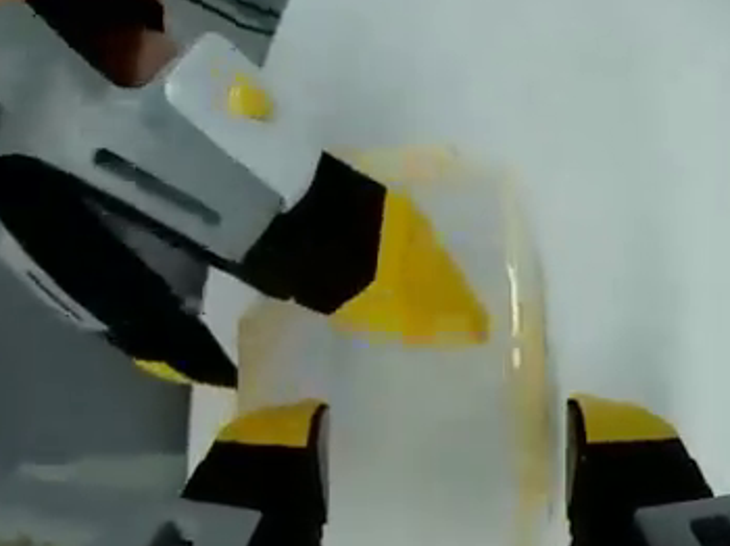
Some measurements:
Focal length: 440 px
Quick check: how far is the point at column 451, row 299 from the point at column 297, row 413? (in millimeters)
44 mm

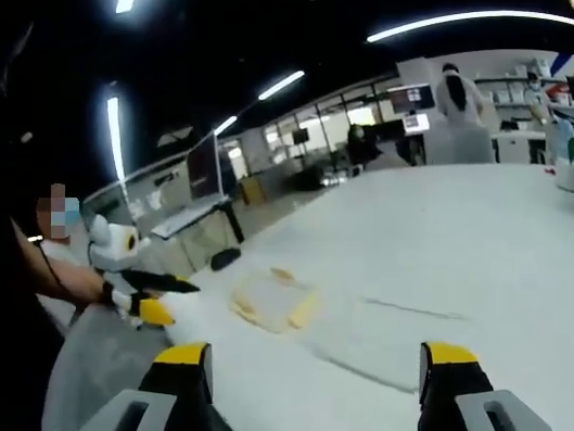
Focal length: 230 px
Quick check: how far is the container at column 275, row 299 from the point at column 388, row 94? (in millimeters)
3476 mm

